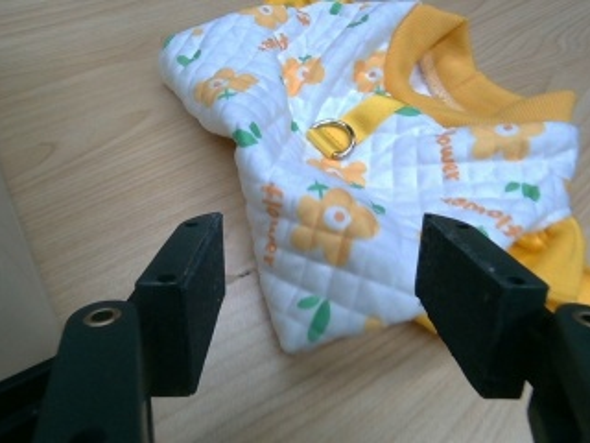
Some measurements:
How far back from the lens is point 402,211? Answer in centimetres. 17.1 centimetres
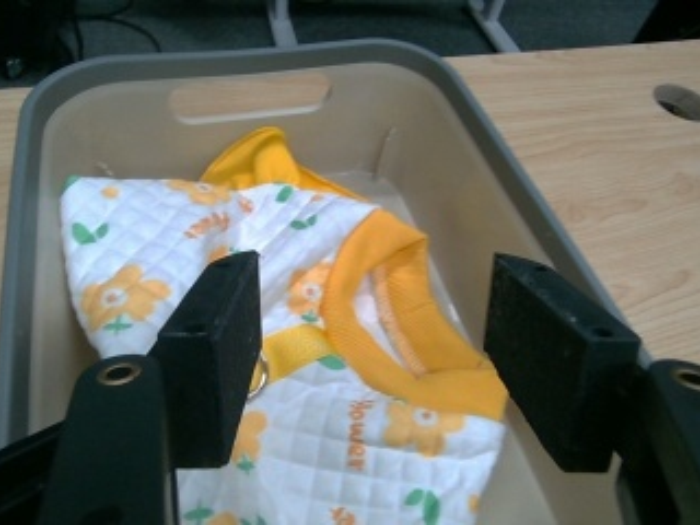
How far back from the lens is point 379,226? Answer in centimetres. 23.4 centimetres
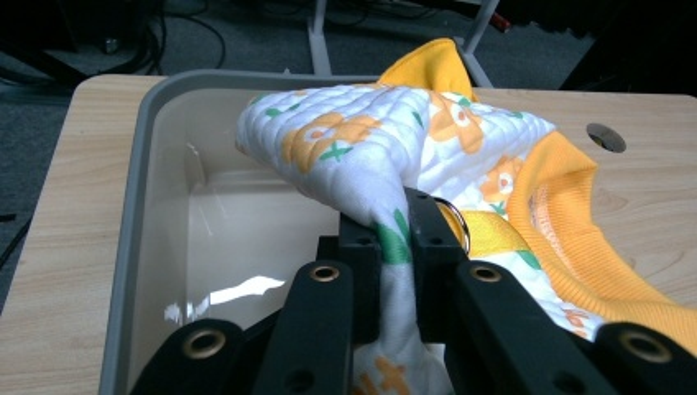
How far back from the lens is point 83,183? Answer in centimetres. 24.8 centimetres
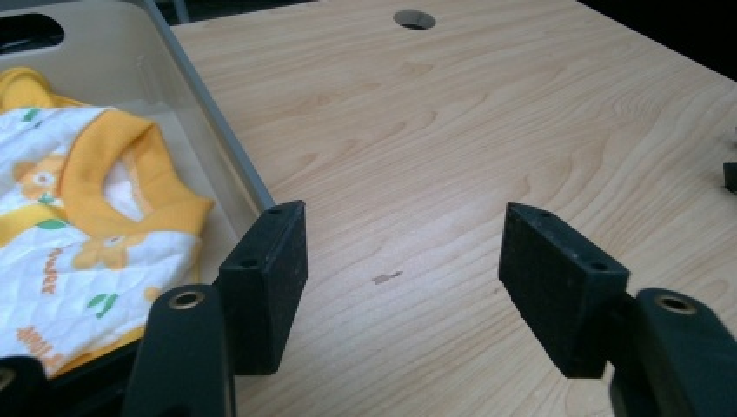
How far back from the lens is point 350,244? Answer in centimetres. 23.7 centimetres
